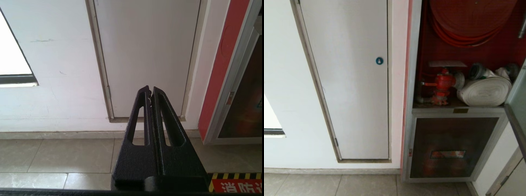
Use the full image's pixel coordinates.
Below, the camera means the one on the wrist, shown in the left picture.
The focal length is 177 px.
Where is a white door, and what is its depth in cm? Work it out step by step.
Location: (145, 54)
Opposite edges: (104, 58), (189, 58)
Size in the image = 189 − 104 = 85 px
Physical size ≈ 49.4 cm
Depth = focal length × physical size / size in the image = 177 × 49.4 / 85 = 102.9 cm
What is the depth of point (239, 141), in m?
1.153
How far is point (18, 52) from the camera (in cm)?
106.6
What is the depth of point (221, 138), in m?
1.137
